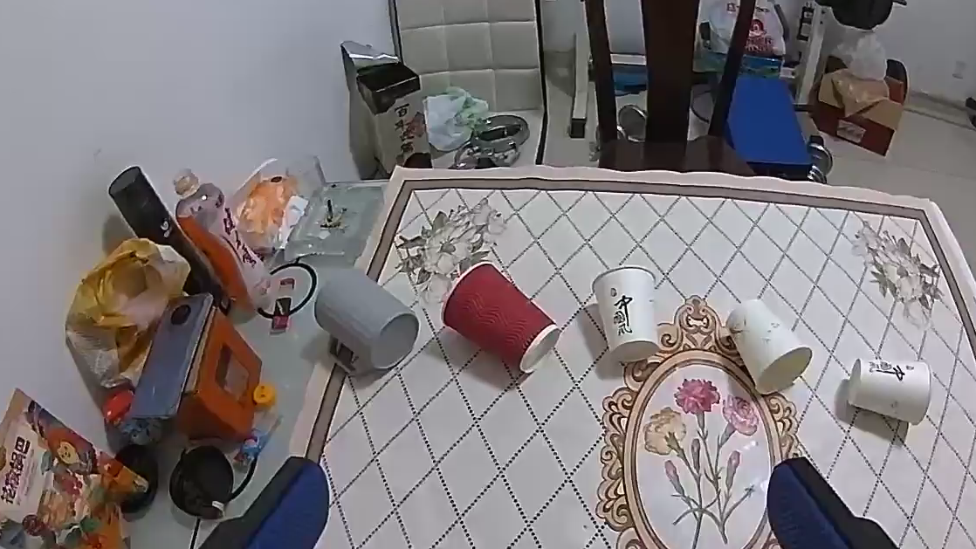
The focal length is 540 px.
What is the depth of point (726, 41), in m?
1.91
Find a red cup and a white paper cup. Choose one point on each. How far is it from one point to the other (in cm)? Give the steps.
Red cup: pixel (484, 308), depth ≈ 56.0 cm
White paper cup: pixel (625, 292), depth ≈ 57.4 cm
Offset in the image plane ≈ 15.0 cm
Depth offset = 57.4 - 56.0 = 1.4 cm
Straight-line distance = √(offset in the image plane² + depth offset²) = √(15.0² + 1.4²) = 15.1 cm
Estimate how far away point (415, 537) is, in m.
0.48
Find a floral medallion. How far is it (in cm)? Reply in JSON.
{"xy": [693, 446], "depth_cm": 52.6}
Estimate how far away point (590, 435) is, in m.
0.54
